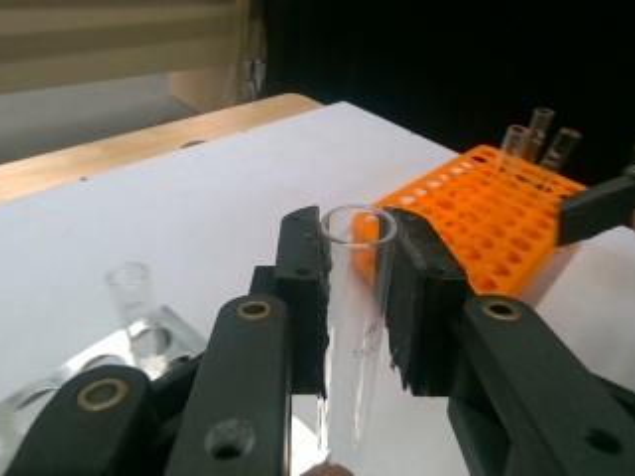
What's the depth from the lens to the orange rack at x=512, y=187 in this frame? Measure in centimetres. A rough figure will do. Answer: 40 cm.
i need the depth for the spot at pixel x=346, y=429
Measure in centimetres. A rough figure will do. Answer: 10 cm.
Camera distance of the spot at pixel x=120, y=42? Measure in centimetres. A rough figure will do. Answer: 147 cm.
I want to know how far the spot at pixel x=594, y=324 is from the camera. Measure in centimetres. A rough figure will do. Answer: 34 cm.
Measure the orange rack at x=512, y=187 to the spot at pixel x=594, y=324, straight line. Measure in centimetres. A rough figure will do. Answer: 14 cm.
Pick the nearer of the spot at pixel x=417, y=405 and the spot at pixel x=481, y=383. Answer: The spot at pixel x=481, y=383.
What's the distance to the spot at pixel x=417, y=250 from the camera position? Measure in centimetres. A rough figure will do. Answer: 9 cm.
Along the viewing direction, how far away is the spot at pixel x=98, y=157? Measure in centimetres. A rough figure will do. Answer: 47 cm.
